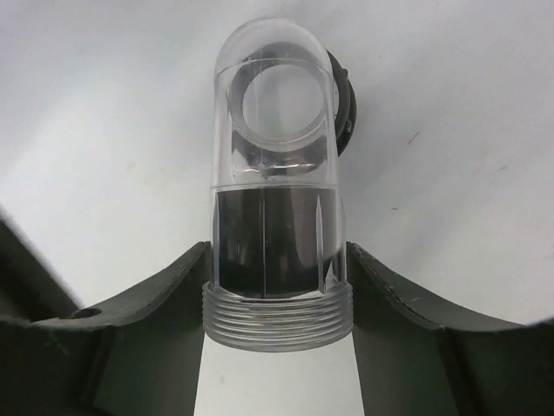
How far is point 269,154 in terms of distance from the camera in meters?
0.127

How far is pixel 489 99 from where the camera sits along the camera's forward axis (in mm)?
188

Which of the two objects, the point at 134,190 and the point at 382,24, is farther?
the point at 134,190

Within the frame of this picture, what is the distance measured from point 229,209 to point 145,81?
0.142 m

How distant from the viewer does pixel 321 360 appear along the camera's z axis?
0.208 metres

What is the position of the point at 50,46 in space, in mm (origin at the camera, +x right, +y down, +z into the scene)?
(-153, -109, 230)

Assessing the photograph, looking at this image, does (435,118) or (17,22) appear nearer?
(435,118)

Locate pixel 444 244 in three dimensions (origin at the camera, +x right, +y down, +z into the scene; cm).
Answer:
(9.7, 2.1, 19.4)

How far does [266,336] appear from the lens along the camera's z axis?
0.370ft

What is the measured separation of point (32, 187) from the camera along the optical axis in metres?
0.236

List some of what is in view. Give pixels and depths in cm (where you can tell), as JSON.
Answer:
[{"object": "threaded collar", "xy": [278, 320], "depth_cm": 11.3}, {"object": "dark ring", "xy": [343, 108]}]

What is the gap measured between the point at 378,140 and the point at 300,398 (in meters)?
0.165

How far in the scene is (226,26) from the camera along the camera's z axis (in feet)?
0.690

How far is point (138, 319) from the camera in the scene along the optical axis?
2.80 inches

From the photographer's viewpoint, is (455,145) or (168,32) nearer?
(455,145)

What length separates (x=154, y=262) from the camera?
0.223 metres

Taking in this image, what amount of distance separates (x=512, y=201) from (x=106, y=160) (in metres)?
0.250

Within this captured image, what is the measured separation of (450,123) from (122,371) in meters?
0.197
